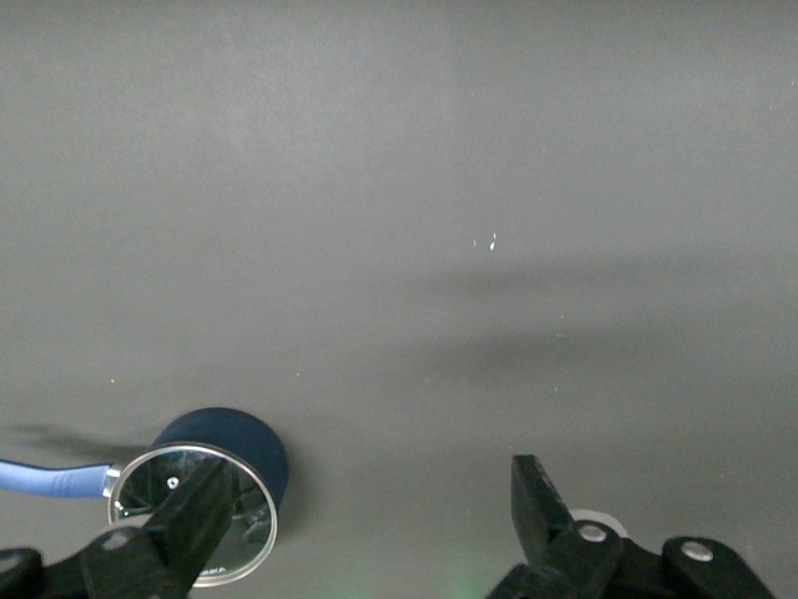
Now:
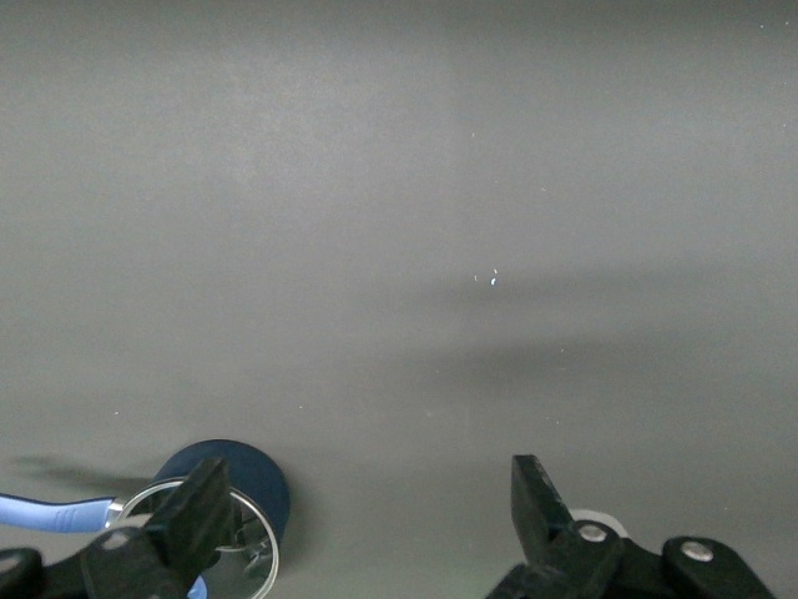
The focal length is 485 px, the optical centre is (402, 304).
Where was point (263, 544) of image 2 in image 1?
[262, 512]
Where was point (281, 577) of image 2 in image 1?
[279, 543]
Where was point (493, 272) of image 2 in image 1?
[492, 236]
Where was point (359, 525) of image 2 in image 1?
[358, 493]
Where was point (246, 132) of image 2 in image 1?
[239, 91]
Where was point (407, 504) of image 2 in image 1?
[405, 471]
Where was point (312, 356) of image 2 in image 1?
[309, 322]
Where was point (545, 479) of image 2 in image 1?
on the gripper
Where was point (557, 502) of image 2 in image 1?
on the gripper
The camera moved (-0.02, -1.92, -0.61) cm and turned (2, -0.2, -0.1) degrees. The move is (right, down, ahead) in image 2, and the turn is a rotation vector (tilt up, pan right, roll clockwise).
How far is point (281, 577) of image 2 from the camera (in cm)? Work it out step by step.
Match in image 1: (279, 543)
Lens distortion: small
Without the rotation = (279, 543) rotated by (-2, 0.2, 0.1) degrees = (278, 564)
Disparity in y = 564 - 577 = -13 px
Pixels from centre = 564 - 304 = 260 px
Depth = (focal length * move down - pixels from centre * move ahead) / disparity = (485 * (-1.92) - 260 * (-0.61)) / (-13) = (-931.2 - (-158.6)) / (-13) = -772.6 / (-13) = 59.4 cm
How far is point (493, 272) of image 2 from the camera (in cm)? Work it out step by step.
Match in image 1: (492, 236)
Lens distortion: small
Without the rotation = (492, 236) rotated by (-2, 0.2, 0.1) degrees = (493, 253)
Disparity in y = 253 - 272 = -19 px
Pixels from centre = 253 - 304 = -51 px
Depth = (focal length * move down - pixels from centre * move ahead) / disparity = (485 * (-1.92) - (-51) * (-0.61)) / (-19) = (-931.2 - 31.11) / (-19) = -962.31 / (-19) = 50.6 cm
